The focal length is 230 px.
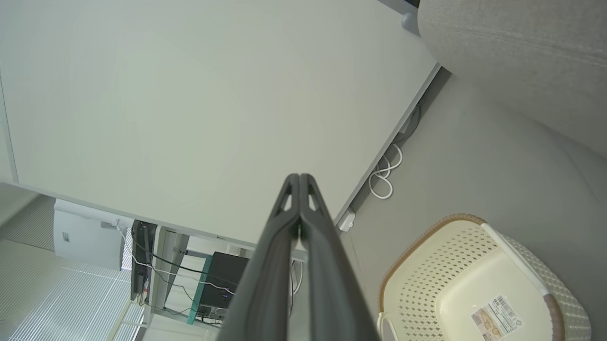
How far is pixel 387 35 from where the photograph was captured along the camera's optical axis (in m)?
0.626

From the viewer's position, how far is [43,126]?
67.2cm

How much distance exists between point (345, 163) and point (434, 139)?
29.0 centimetres

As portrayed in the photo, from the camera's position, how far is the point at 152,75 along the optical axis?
628mm

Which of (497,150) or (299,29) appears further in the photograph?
(299,29)

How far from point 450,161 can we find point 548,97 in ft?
1.510

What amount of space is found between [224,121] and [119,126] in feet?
1.052

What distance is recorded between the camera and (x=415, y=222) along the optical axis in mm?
676

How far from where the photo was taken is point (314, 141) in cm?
77.6

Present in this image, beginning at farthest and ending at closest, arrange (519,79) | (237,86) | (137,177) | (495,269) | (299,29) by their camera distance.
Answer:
(137,177) → (237,86) → (299,29) → (495,269) → (519,79)

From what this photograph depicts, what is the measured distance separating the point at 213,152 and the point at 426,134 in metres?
0.698

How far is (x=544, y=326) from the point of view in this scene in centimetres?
33.5

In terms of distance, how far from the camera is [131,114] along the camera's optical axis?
68.0 cm

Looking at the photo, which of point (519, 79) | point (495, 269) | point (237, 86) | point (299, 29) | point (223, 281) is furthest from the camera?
point (223, 281)

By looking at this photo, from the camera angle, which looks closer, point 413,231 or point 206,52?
point 206,52

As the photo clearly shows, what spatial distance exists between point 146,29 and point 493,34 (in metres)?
0.716

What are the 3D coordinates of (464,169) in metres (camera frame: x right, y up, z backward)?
(0.413, -0.003, -0.579)

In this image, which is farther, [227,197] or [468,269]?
[227,197]

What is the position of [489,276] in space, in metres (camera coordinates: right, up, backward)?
(0.369, -0.214, -0.439)

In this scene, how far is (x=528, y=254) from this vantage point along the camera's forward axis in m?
0.343

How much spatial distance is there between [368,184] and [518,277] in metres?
0.594

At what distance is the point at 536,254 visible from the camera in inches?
15.38

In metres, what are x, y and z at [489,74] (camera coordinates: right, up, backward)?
(0.225, 0.113, -0.269)
